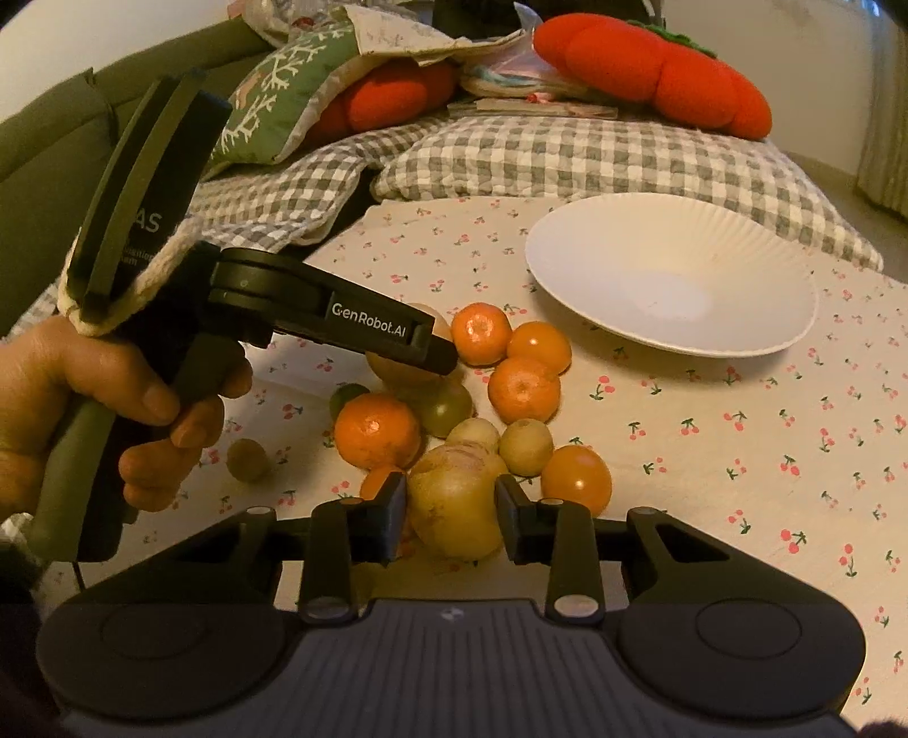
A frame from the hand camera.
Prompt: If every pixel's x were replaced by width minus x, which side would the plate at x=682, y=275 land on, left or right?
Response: left

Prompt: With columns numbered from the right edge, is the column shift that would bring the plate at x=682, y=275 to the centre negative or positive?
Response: positive

